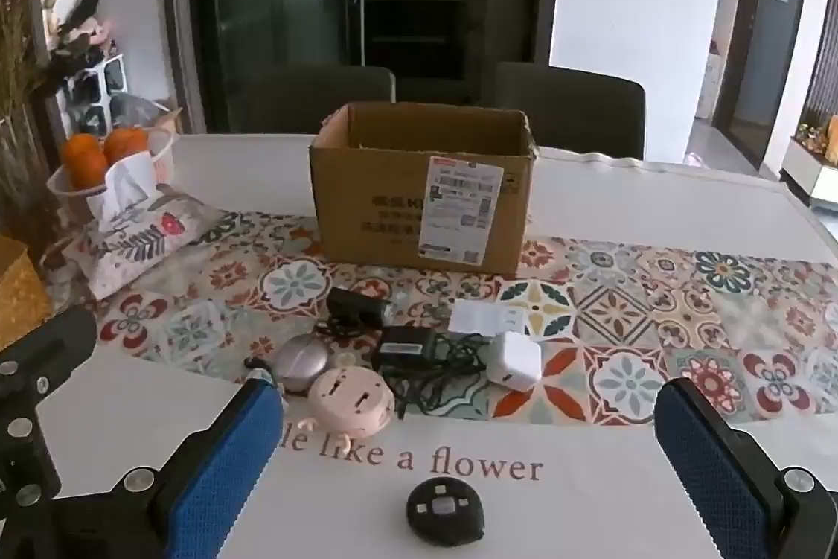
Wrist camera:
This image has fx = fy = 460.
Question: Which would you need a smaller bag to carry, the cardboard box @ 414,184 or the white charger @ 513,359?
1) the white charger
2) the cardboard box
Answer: 1) the white charger

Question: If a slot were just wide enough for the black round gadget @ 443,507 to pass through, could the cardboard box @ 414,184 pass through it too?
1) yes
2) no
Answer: 2) no

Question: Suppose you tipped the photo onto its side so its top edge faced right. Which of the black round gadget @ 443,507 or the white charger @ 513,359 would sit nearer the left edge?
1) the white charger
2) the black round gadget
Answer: 2) the black round gadget

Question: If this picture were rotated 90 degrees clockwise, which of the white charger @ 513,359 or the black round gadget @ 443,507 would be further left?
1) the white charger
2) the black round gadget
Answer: 2) the black round gadget

